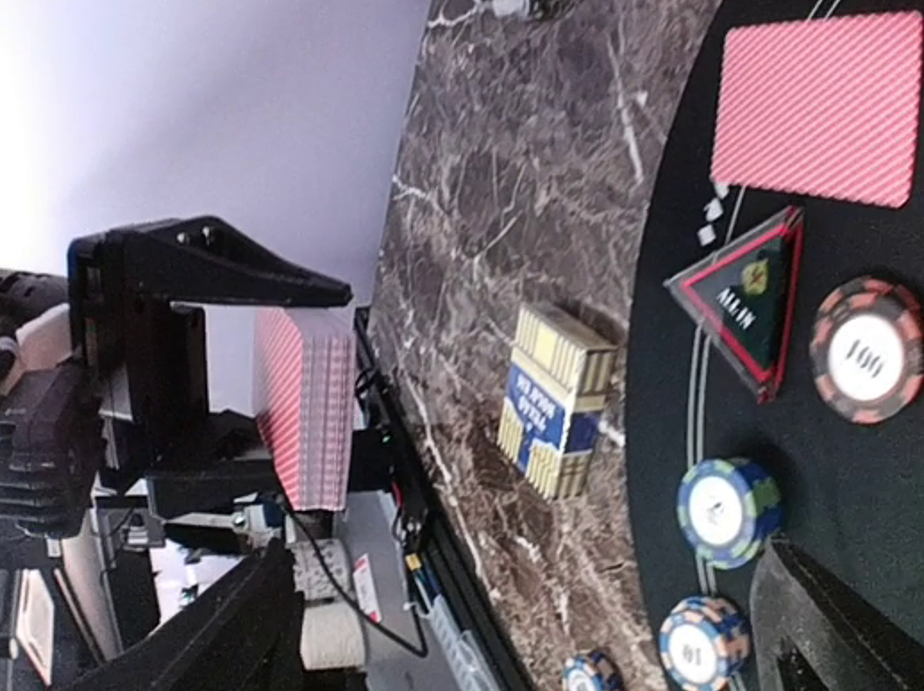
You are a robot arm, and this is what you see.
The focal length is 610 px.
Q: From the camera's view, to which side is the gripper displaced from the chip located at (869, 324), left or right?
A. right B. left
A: B.
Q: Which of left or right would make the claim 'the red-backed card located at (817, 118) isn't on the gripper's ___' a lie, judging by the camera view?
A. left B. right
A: B.
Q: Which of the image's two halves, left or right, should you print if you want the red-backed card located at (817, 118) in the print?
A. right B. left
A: A.
